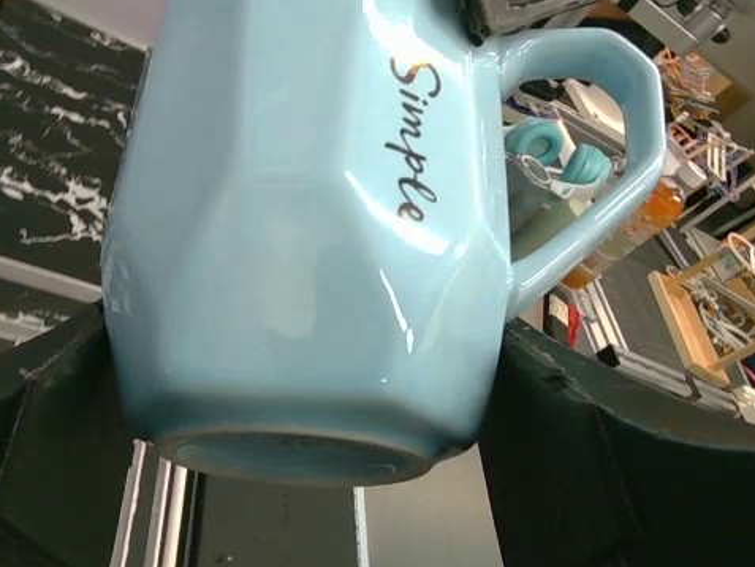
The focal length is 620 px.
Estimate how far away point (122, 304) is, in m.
0.097
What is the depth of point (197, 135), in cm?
9.9
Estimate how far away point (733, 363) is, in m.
2.835
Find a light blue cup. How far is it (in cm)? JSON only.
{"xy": [311, 282], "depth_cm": 9.0}
